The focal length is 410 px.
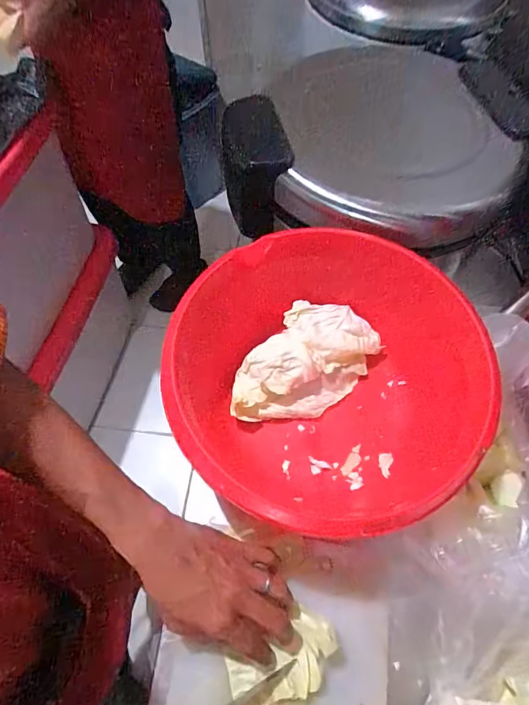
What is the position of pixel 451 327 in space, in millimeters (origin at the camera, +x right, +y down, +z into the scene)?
(207, -28, 452)

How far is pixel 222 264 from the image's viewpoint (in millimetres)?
438

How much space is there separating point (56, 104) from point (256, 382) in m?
0.844

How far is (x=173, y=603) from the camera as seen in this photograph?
321mm

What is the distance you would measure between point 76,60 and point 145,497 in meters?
0.796

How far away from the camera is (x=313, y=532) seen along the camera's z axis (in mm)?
422

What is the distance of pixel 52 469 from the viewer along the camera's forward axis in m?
0.324

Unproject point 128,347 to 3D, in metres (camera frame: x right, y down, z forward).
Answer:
(-0.549, -0.021, 1.641)

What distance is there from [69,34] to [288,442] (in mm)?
738

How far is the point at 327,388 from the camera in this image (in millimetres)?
491

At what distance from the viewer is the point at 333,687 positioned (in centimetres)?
36.6

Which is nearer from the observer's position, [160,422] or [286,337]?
[286,337]

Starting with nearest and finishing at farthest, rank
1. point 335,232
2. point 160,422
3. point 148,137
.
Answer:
point 335,232, point 148,137, point 160,422

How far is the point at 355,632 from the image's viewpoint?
382 mm

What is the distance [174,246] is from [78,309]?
0.466 metres

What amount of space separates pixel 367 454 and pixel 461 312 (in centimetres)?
18.7

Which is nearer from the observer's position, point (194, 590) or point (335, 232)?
point (194, 590)

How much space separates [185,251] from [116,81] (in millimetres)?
785

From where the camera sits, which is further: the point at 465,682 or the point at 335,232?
the point at 335,232

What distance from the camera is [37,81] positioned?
83.3 centimetres

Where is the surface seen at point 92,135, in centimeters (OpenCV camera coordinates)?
(-41.6, -52.7, 98.8)

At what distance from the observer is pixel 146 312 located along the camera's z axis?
64.87 inches

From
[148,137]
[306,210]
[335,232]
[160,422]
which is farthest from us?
[160,422]
